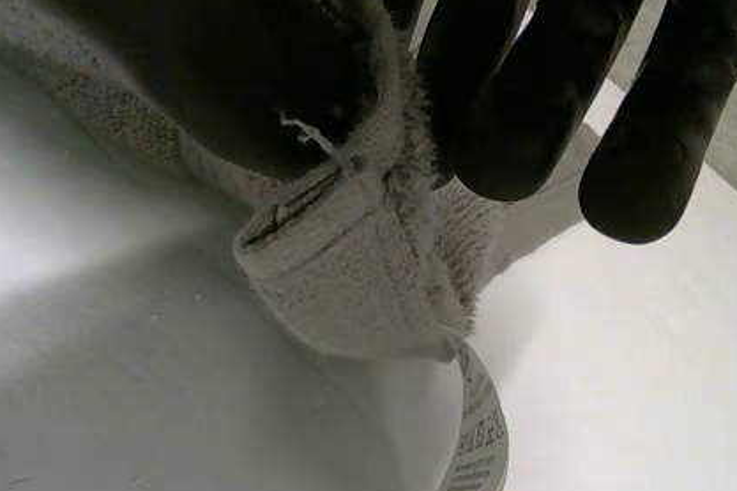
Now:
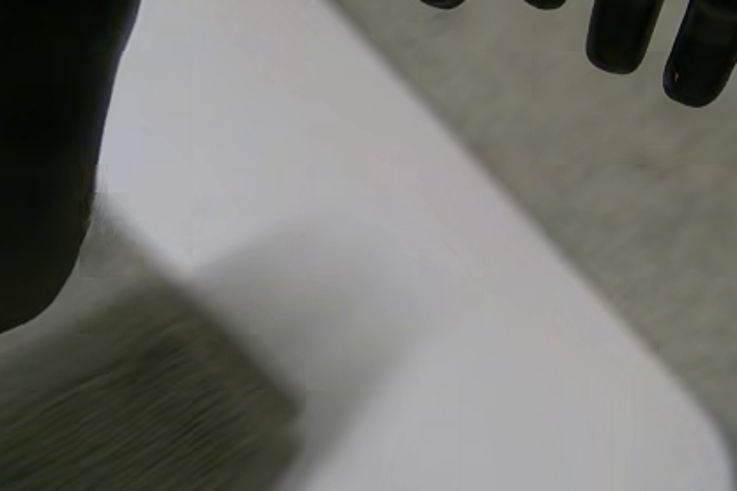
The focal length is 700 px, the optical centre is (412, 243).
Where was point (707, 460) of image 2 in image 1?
out of view
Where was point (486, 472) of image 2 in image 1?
out of view
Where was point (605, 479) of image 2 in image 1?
out of view
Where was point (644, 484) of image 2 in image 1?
out of view
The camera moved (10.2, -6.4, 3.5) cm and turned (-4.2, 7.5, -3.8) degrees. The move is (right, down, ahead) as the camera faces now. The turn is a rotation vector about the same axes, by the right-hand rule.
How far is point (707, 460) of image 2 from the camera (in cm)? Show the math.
Same point in image 1: out of view, so can't triangulate
Estimated depth ≈ 55.8 cm
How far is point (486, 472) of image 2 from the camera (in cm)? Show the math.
Same point in image 1: out of view, so can't triangulate
Estimated depth ≈ 34.5 cm
